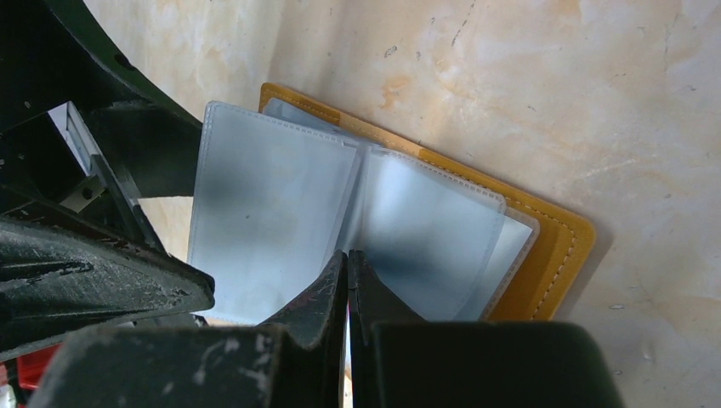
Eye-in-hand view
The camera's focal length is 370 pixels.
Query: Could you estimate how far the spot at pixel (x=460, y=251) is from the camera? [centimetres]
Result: 11.8 centimetres.
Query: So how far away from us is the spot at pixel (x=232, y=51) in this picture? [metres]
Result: 0.219 metres.
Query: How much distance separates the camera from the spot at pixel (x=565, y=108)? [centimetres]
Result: 9.8 centimetres.
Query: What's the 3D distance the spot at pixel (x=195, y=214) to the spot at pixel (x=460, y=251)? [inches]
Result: 4.3 inches.
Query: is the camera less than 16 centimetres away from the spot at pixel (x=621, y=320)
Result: Yes.
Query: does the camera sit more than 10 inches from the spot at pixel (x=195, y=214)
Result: No.
